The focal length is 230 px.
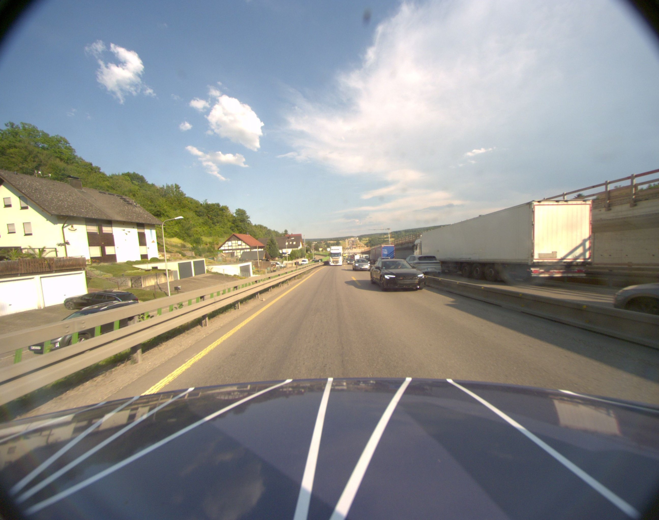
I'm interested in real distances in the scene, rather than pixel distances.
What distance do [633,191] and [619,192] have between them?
24.6 inches

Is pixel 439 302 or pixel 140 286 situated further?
pixel 140 286

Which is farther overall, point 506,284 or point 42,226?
point 42,226

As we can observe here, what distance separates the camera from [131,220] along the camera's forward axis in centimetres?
3188

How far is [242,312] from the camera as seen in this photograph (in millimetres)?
7714

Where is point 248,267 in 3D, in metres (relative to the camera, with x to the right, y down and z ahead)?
(-14.40, 0.89, 40.57)

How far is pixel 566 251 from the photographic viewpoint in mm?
10068

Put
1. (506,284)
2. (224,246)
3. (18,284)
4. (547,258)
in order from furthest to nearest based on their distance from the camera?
(224,246)
(18,284)
(506,284)
(547,258)

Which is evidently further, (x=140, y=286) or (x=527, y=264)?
(x=140, y=286)

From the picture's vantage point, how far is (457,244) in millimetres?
16954

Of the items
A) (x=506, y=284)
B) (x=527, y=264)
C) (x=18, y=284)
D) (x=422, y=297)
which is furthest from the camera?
(x=18, y=284)

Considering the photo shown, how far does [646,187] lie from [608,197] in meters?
1.51

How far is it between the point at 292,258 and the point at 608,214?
5840 centimetres

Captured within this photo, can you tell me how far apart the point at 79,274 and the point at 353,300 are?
24759mm

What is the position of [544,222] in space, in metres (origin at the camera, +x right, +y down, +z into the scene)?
(9.32, -1.73, 10.10)

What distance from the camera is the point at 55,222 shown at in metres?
24.5

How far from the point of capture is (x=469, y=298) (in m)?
8.26

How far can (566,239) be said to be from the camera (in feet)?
33.0

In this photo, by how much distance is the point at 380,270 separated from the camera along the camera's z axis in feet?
40.3

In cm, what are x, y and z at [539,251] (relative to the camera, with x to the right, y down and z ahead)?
(900, -48, 996)

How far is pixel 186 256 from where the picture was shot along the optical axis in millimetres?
41676

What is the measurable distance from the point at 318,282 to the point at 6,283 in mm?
21060

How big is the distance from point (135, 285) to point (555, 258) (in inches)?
1320
